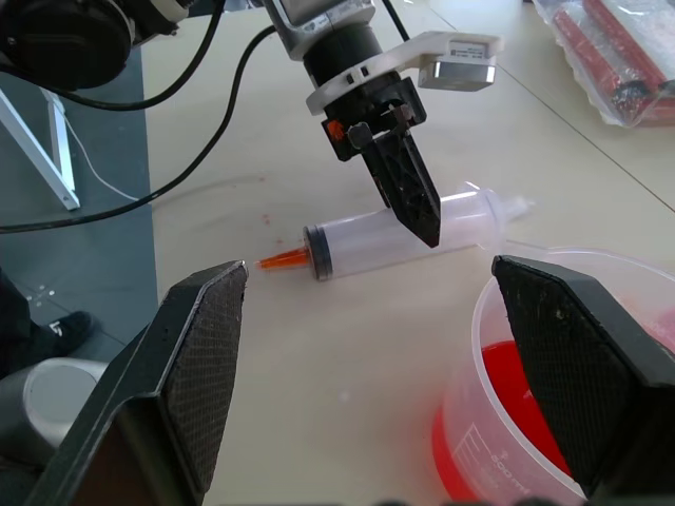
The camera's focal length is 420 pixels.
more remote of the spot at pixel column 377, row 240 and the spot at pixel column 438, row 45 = The spot at pixel column 377, row 240
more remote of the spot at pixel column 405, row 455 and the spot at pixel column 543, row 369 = The spot at pixel column 405, row 455
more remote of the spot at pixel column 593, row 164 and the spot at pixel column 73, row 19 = The spot at pixel column 593, row 164
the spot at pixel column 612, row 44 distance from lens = 0.426 m
